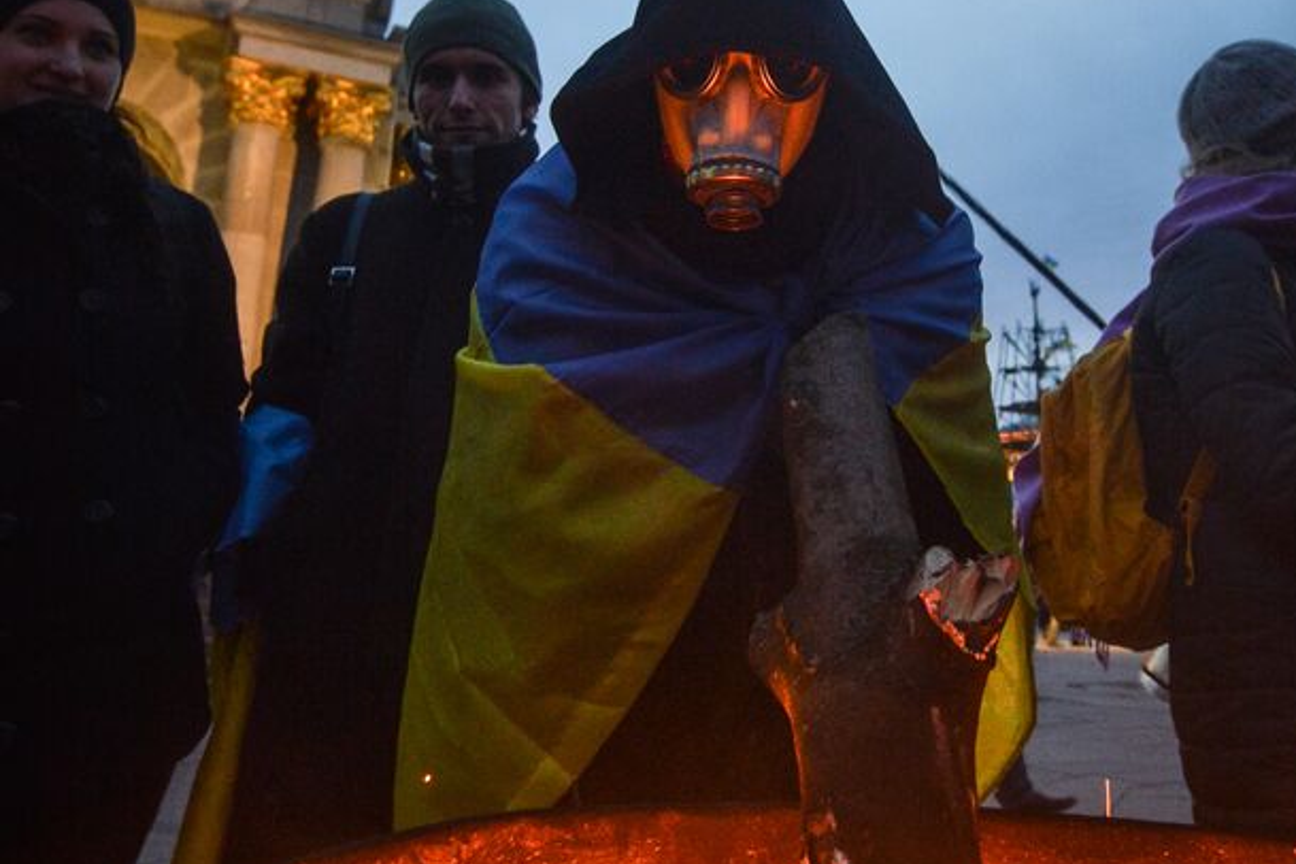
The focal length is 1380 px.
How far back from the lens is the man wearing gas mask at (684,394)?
138.1 centimetres

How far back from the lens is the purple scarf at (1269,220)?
179.0 centimetres

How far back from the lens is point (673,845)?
114.3 centimetres

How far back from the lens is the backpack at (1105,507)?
185.6 centimetres

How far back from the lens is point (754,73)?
129.5 centimetres

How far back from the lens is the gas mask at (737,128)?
127.8 centimetres

